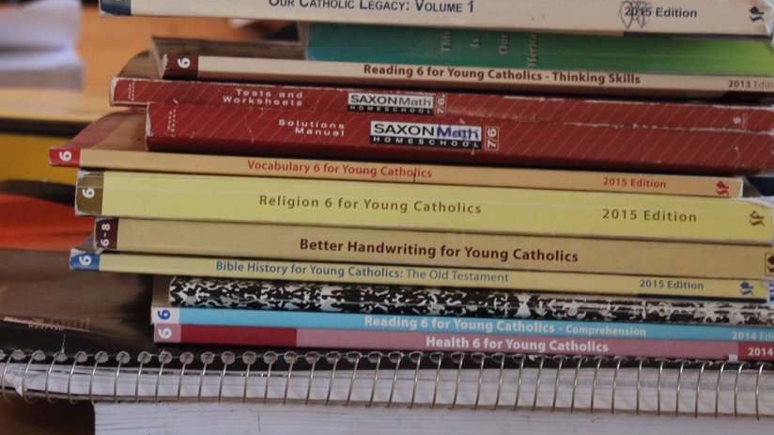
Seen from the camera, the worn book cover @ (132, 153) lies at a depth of 63 cm.
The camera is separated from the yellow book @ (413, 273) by 64 cm.
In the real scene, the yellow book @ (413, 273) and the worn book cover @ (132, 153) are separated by 12 cm, point to point.
